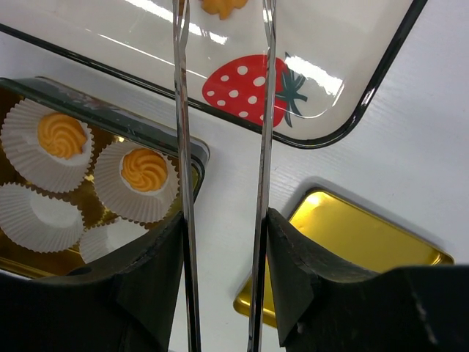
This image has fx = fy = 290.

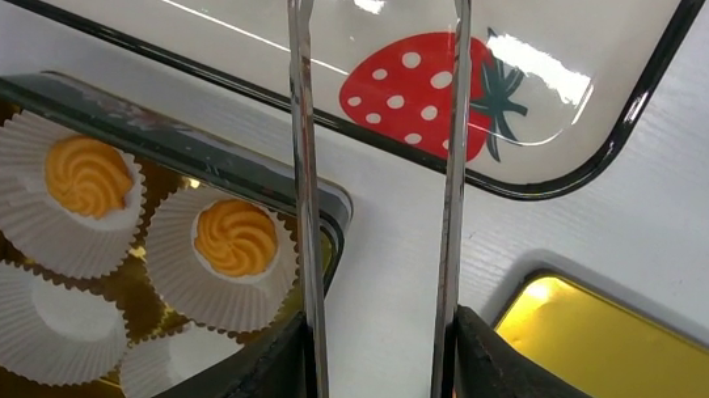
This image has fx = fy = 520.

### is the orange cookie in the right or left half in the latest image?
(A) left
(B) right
A

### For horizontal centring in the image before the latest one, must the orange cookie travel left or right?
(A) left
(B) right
B

